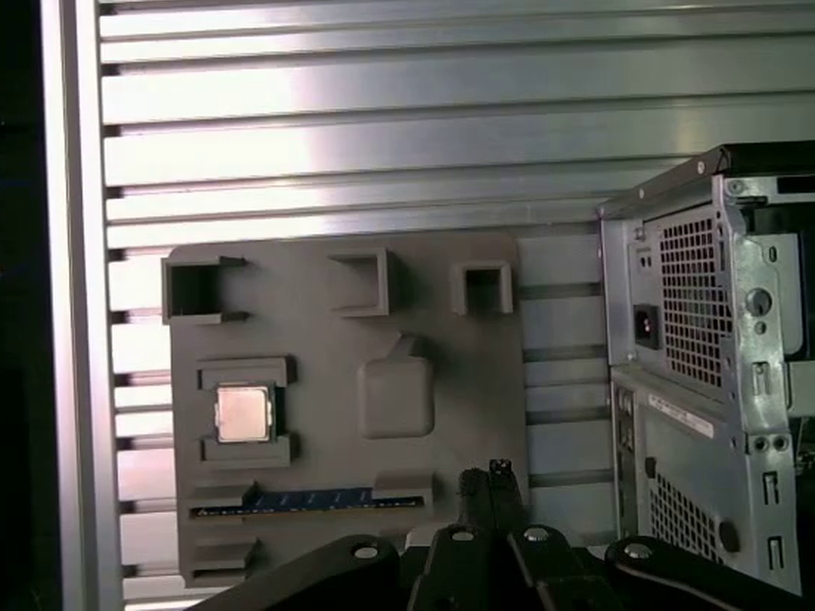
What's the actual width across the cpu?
around 0.033 metres

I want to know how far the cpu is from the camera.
around 0.348 metres

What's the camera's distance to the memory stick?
around 0.348 metres

